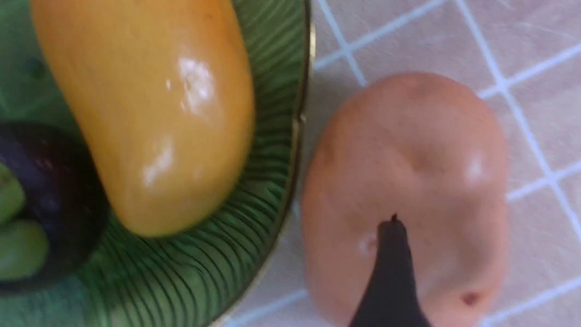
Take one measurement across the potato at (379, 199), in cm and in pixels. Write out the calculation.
Physical span ≈ 6.3 cm
Edge pixels: (301, 199), (505, 199)
Span in pixels = 505 - 301 = 204 px
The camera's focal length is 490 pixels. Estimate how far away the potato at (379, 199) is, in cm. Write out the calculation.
Distance from the camera = focal length × physical span / span in pixels = 490 × 6.3 / 204 = 15.1 cm
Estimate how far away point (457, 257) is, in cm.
14.8
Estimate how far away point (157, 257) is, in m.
0.197
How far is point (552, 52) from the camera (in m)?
0.196
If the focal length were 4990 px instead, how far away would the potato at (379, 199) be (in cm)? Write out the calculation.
Distance from the camera = focal length × physical span / span in pixels = 4990 × 6.3 / 204 = 154.1 cm
